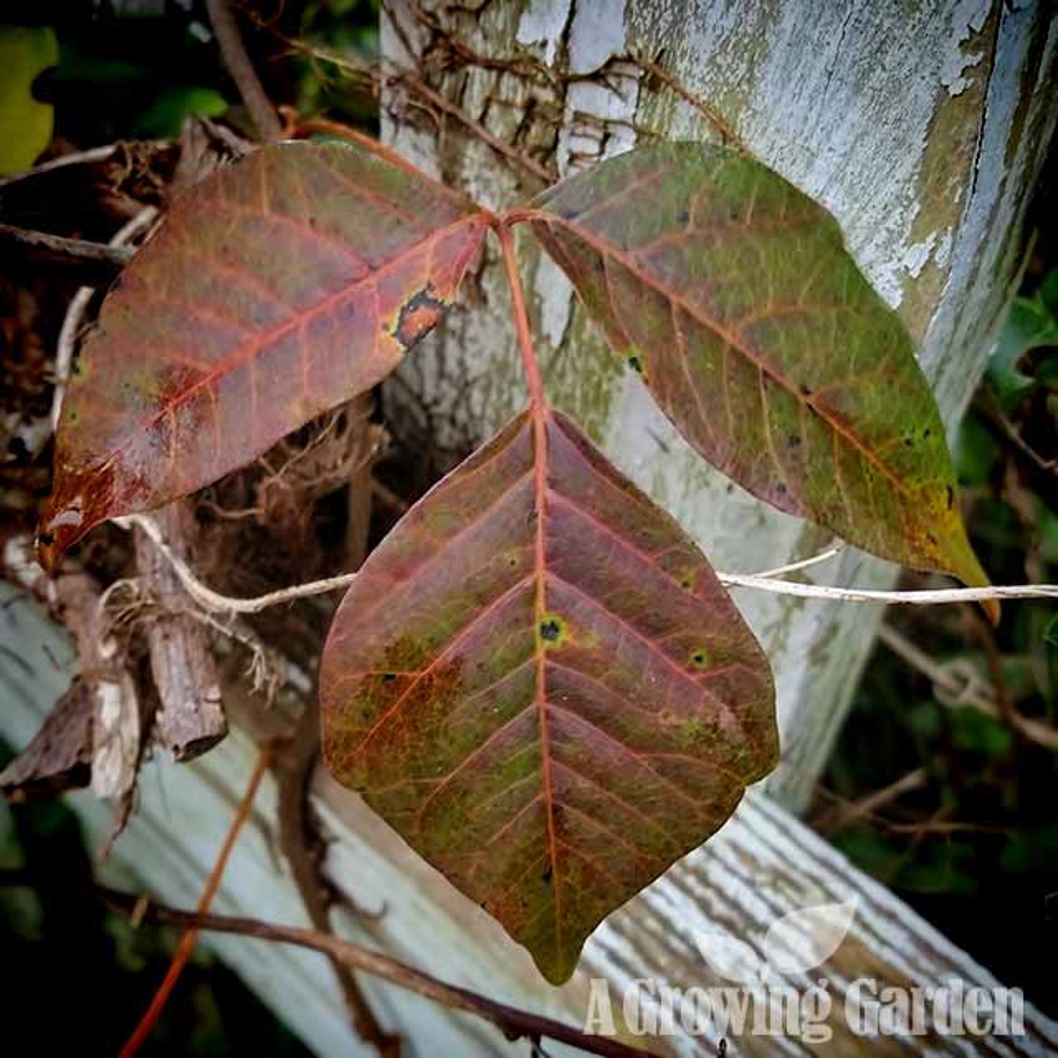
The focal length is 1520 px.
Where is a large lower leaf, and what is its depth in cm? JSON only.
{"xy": [544, 686], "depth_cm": 24.7}
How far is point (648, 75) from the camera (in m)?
0.278
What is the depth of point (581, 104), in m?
0.291
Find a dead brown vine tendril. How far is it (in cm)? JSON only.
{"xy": [379, 971], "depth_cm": 34.9}
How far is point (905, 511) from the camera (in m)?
0.248
